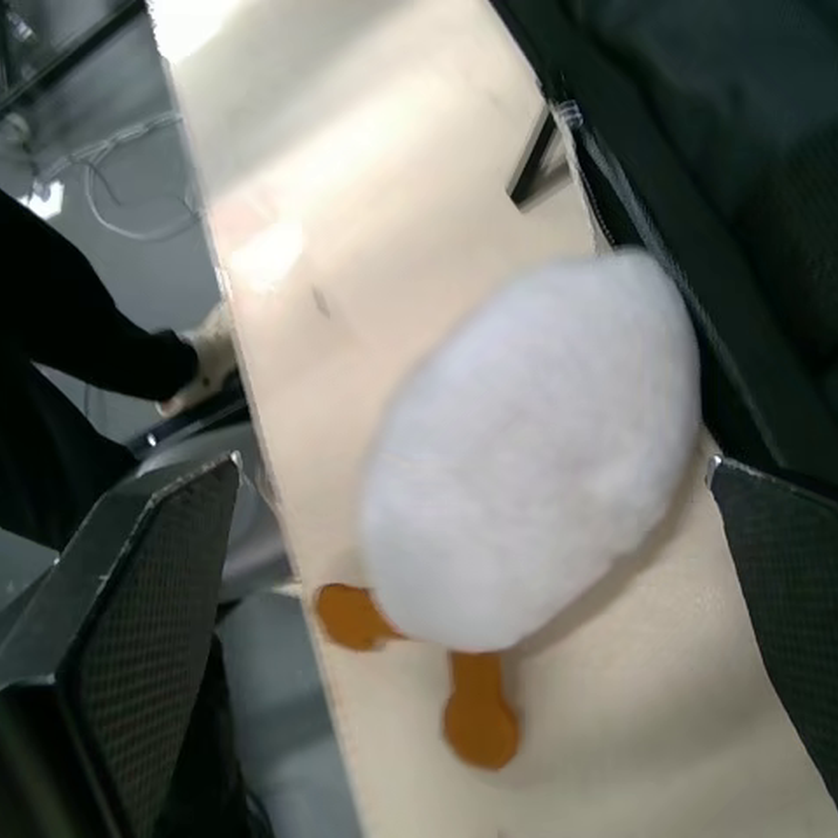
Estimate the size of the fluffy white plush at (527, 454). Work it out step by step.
Real size ≈ 8.1 cm
Edges: (374, 591), (686, 314)
Apparent size = sqrt((686 - 374)^2 + (591 - 314)^2) = 417 px
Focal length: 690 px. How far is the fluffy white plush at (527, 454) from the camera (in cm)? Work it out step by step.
Distance = focal length * real size / apparent size = 690 * 8.1 / 417 = 13.4 cm
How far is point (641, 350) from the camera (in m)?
0.126
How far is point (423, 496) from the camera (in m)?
0.132
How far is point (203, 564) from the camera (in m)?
0.086
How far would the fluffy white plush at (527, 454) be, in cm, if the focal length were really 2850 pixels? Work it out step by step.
Distance = focal length * real size / apparent size = 2850 * 8.1 / 417 = 55.4 cm
